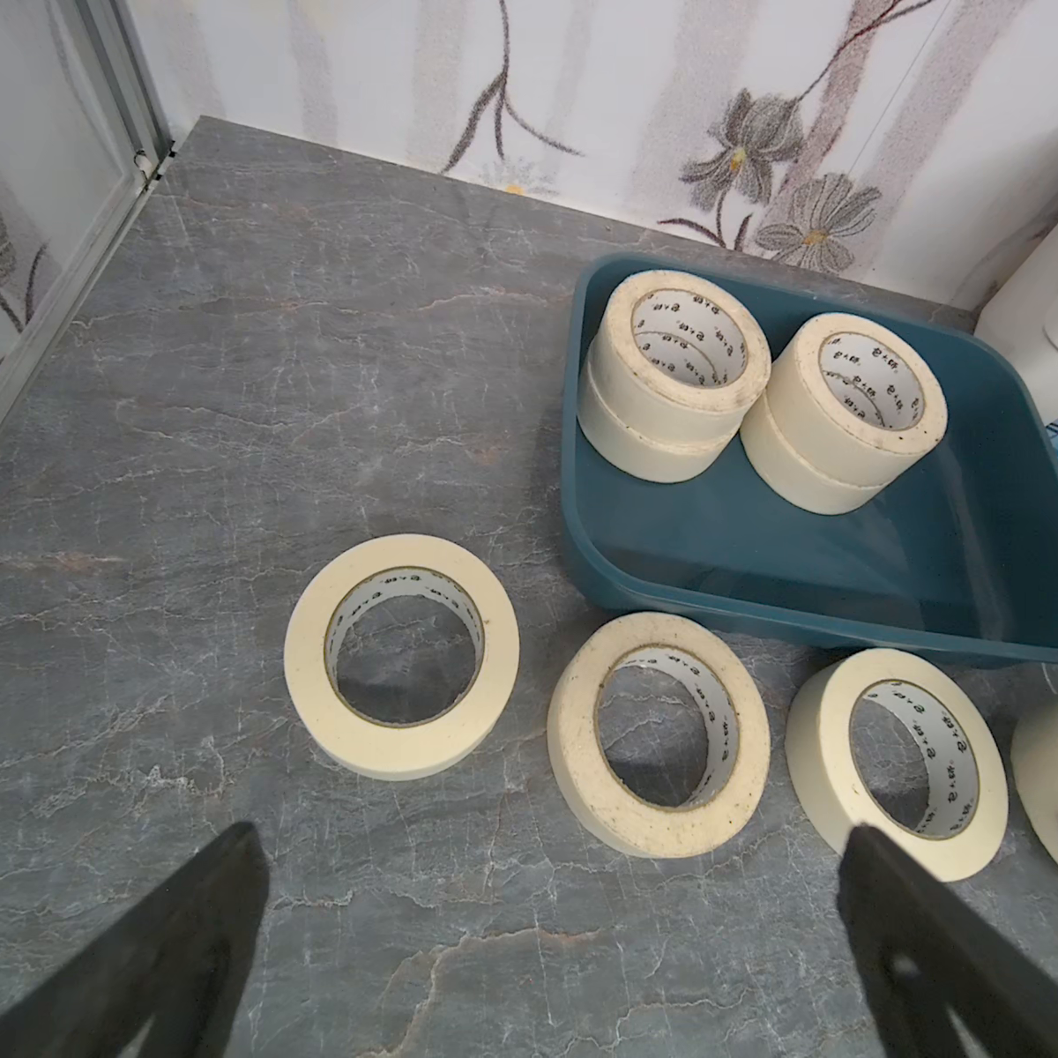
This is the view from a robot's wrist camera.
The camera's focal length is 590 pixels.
Prompt: Tell me how wide the roll at (387, 567) is. Answer in inches. Round it.
Response: 5 inches

